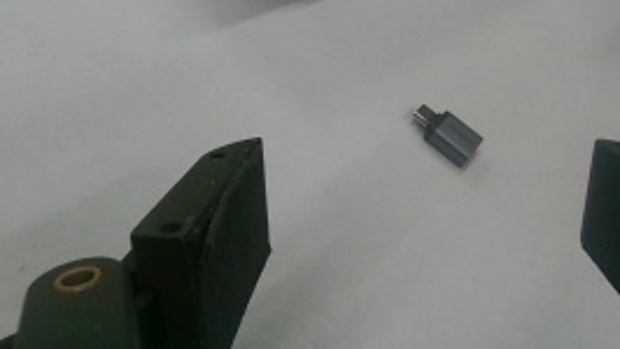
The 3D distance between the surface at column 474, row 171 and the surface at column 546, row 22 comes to five inches.
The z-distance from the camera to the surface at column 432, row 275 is six inches.
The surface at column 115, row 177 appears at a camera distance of six inches.
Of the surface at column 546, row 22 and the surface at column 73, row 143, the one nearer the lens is the surface at column 73, row 143.
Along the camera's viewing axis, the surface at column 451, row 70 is eight inches out.
